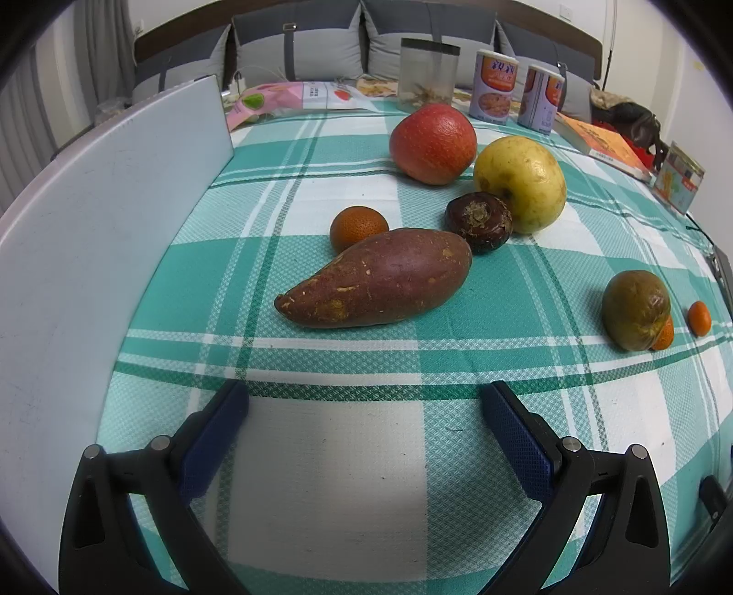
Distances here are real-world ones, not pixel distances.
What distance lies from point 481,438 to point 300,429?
0.073 meters

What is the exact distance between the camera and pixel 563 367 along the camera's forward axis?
4.47 inches

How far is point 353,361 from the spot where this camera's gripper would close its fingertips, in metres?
0.014

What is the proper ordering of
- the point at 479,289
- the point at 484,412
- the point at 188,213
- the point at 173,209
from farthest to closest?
the point at 188,213
the point at 173,209
the point at 479,289
the point at 484,412

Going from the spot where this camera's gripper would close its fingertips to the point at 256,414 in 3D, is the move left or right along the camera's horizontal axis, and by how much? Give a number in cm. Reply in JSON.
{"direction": "left", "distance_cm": 4.4}

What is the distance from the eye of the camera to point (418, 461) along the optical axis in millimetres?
95

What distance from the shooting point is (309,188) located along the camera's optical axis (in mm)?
204

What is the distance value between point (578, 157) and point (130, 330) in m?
0.558

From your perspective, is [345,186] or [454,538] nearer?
[454,538]

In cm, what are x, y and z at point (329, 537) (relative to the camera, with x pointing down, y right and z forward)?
(8.6, -1.3, 7.7)

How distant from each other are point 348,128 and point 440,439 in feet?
1.061

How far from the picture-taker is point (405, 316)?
0.122 meters

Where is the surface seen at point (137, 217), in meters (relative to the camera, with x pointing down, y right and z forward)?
(-0.055, -0.146, 0.133)

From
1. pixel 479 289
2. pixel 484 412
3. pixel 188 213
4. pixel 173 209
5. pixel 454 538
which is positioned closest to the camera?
pixel 454 538

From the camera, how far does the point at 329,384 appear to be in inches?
4.50

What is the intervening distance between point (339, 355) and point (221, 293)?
77 millimetres

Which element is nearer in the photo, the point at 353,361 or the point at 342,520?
the point at 342,520

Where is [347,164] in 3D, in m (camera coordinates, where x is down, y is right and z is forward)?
(-0.122, -0.014, 0.228)

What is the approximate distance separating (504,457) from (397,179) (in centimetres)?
20.2

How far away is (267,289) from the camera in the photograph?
14.4 cm

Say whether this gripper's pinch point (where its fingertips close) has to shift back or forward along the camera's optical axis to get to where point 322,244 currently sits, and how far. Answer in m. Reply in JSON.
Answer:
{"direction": "forward", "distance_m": 0.034}

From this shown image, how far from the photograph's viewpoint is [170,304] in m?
0.139

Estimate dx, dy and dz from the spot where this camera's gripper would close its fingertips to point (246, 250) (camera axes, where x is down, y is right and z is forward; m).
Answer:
(-0.067, -0.072, 0.032)

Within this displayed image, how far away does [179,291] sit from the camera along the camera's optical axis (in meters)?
0.145

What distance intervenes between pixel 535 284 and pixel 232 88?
117.4 centimetres

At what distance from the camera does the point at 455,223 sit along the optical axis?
15.5cm

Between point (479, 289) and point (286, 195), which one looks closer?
point (479, 289)
